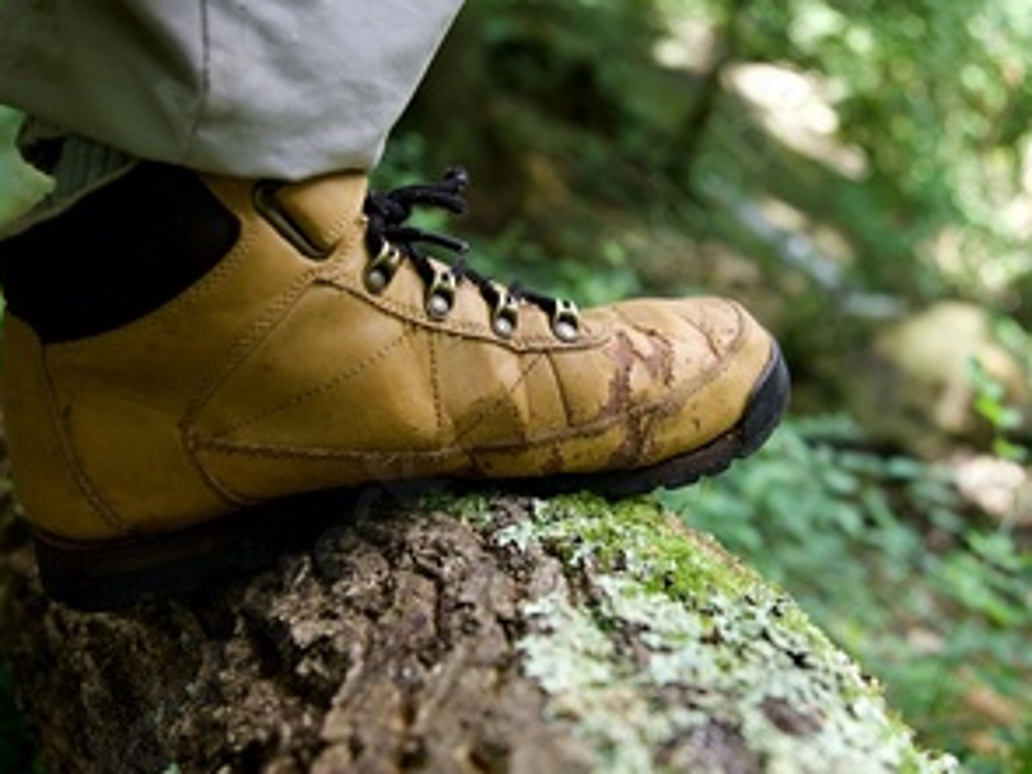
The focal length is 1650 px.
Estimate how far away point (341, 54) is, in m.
0.57
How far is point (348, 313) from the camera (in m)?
0.61
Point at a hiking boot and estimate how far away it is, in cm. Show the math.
Location: (320, 376)
Opposite edges: (5, 376), (781, 376)
Size in the image = 781 - 5 = 776 px
True size ≈ 29.6 cm
Distance = focal length × true size / size in the image = 1650 × 29.6 / 776 = 62.9 cm
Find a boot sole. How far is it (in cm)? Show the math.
Location: (327, 509)
Opposite edges: (47, 586), (781, 418)
Size in the image = √((781 - 47)² + (586 - 418)²) = 753 px
True size ≈ 29.9 cm
Distance = focal length × true size / size in the image = 1650 × 29.9 / 753 = 65.5 cm
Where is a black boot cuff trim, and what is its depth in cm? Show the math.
Location: (113, 253)
Opposite edges: (8, 302), (222, 204)
Size in the image = √((222 - 8)² + (302 - 204)²) = 235 px
True size ≈ 8.3 cm
Distance = focal length × true size / size in the image = 1650 × 8.3 / 235 = 58.3 cm
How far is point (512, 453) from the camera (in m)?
0.67
